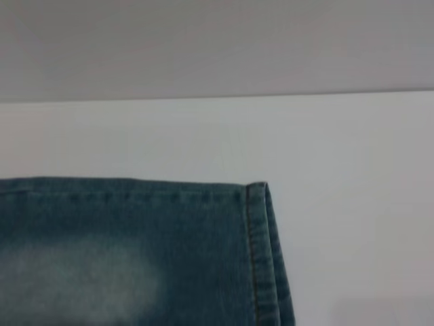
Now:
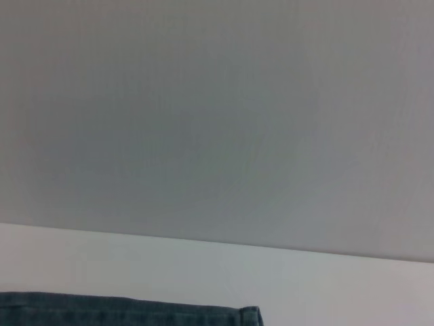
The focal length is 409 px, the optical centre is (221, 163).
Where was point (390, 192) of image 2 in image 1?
[418, 13]
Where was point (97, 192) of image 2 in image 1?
[106, 57]
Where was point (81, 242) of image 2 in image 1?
[100, 111]
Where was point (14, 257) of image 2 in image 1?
[39, 132]
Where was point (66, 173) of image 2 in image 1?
[69, 40]
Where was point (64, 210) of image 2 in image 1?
[76, 81]
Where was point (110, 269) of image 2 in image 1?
[134, 133]
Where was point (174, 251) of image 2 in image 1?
[194, 110]
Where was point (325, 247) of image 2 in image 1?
[347, 87]
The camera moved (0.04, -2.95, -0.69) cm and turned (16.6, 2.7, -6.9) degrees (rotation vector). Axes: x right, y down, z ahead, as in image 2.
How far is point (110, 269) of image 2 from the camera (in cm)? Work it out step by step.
Same point in image 1: (134, 133)
Lens distortion: small
Without the rotation = (134, 133) rotated by (-16.6, -2.7, 6.9) degrees = (109, 241)
Parallax in y = 241 - 269 = -28 px
Pixels from centre = 241 - 163 = 78 px
Depth = (focal length * move down - pixels from centre * move ahead) / parallax = (409 * (-2.95) - 78 * (-0.69)) / (-28) = (-1206.55 - (-53.82)) / (-28) = -1152.73 / (-28) = 41.2 cm
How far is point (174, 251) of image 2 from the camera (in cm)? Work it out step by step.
Same point in image 1: (194, 110)
Lens distortion: small
Without the rotation = (194, 110) rotated by (-16.6, -2.7, 6.9) degrees = (174, 225)
Parallax in y = 225 - 251 = -26 px
Pixels from centre = 225 - 163 = 62 px
Depth = (focal length * move down - pixels from centre * move ahead) / parallax = (409 * (-2.95) - 62 * (-0.69)) / (-26) = (-1206.55 - (-42.78)) / (-26) = -1163.77 / (-26) = 44.8 cm
